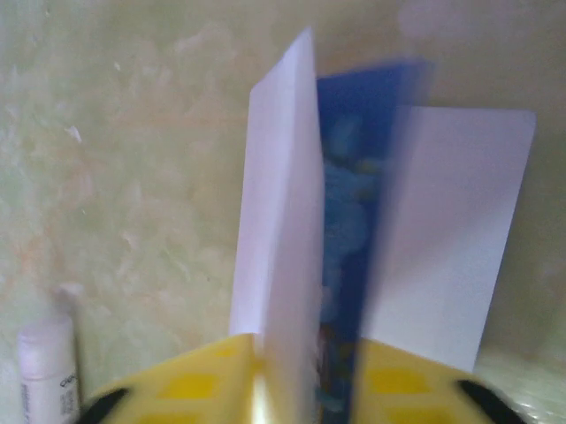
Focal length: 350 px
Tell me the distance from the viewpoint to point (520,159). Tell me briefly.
I'd estimate 90 millimetres.
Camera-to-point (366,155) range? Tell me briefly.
87 millimetres.
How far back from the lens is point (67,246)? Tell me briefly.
I'd estimate 193 millimetres.
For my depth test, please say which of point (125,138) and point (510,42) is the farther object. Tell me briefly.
Point (125,138) is farther.
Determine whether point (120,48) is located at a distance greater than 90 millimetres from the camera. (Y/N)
Y
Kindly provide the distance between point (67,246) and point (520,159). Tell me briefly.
It's about 214 millimetres.
